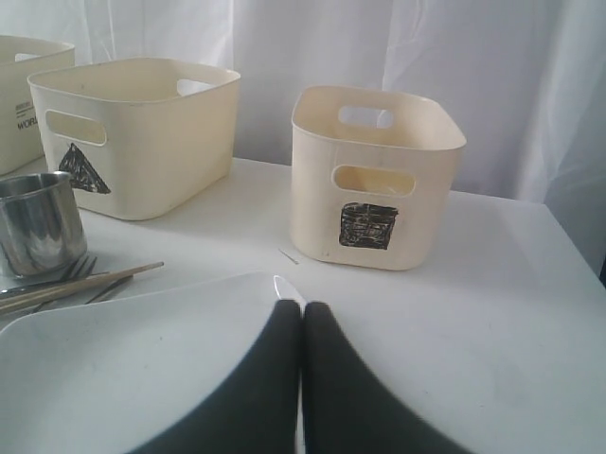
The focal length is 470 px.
Question: Looking at this photo, is the spot at pixel (241,233) or the spot at pixel (593,404) farther from where the picture was taken?
Answer: spot at pixel (241,233)

Question: camera to the spot at pixel (374,292) distance pls
(Unit: centimetres) Leave out the unit.
Answer: 47.2

Question: distance the spot at pixel (208,384) and the spot at pixel (328,248)
(Unit: centimetres) Leave out the unit.
Answer: 20.1

